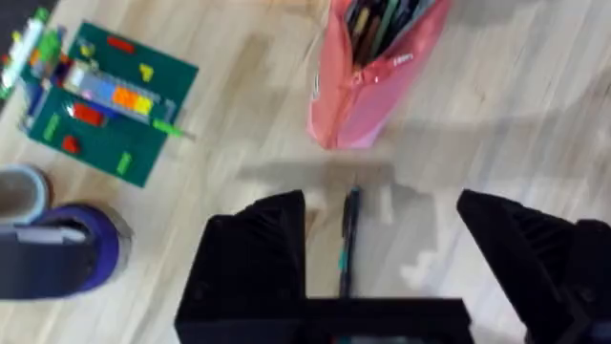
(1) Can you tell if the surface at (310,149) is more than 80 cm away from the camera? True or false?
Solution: False.
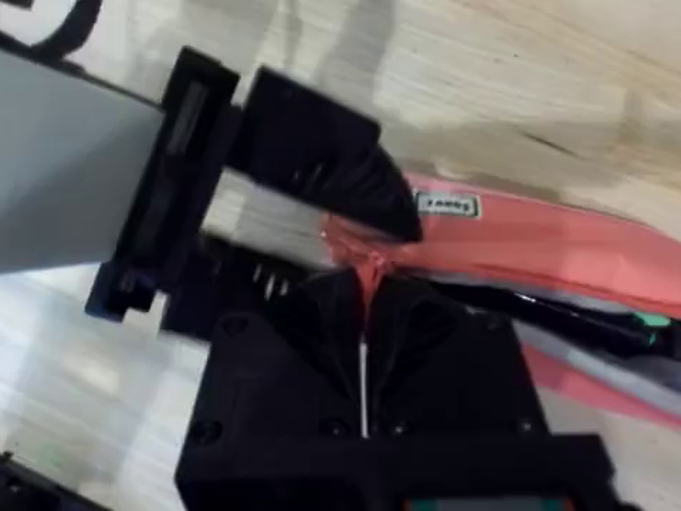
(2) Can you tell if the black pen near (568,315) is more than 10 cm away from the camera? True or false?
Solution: True.
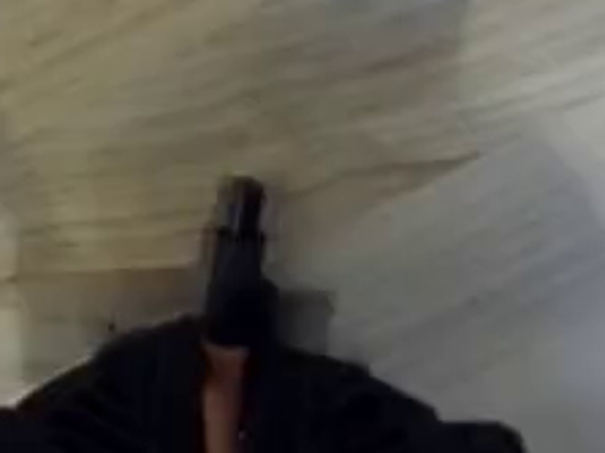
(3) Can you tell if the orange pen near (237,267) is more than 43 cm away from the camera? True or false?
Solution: False.
